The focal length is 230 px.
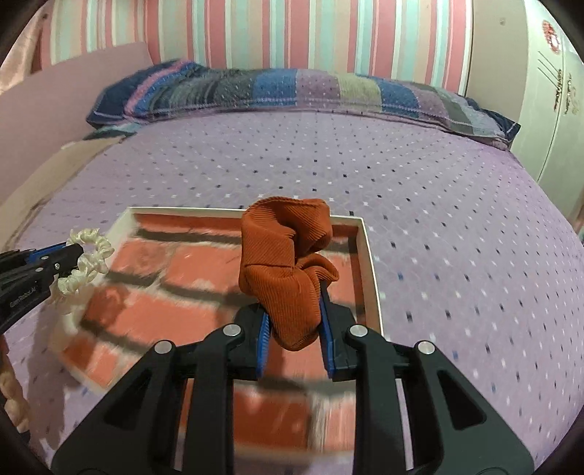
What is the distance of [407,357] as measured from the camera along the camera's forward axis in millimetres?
61

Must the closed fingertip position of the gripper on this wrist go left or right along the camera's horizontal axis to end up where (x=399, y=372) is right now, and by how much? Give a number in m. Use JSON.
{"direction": "right", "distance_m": 0.035}

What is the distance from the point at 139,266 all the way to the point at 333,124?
0.622 meters

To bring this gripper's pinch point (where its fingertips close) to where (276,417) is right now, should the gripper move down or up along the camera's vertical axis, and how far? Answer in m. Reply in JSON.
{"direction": "down", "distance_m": 0.109}

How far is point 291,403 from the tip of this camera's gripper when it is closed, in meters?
0.101

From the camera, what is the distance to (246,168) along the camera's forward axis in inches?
15.99

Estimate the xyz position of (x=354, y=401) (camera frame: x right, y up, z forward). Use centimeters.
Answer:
(5.1, -13.8, 14.1)

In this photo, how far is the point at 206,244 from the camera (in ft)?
0.877

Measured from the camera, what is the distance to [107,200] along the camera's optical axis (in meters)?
0.350

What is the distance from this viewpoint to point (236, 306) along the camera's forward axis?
20.9cm

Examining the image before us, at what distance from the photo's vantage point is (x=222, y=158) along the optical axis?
0.445 m

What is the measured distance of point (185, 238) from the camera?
275mm

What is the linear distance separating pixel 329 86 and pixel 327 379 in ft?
2.865

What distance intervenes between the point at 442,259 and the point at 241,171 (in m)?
0.358

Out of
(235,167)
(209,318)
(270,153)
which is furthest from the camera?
(270,153)

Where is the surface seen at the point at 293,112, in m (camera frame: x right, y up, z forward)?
(0.008, 0.419, 0.715)

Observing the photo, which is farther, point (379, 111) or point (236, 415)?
point (379, 111)

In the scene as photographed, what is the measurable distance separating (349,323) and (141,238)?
308 millimetres

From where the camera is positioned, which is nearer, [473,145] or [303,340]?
[303,340]

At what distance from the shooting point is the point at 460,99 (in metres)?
0.851

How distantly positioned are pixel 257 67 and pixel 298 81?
0.698 metres

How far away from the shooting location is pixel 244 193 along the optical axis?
34.5 cm

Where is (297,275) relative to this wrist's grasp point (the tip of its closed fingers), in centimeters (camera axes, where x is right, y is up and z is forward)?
(0.1, 1.9, -3.9)

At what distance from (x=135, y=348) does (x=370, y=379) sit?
0.223m

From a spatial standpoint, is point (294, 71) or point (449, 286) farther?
point (294, 71)

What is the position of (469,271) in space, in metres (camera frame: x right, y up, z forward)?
(0.243, -0.053, 0.233)

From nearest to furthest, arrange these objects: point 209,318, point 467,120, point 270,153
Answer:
point 209,318 → point 270,153 → point 467,120
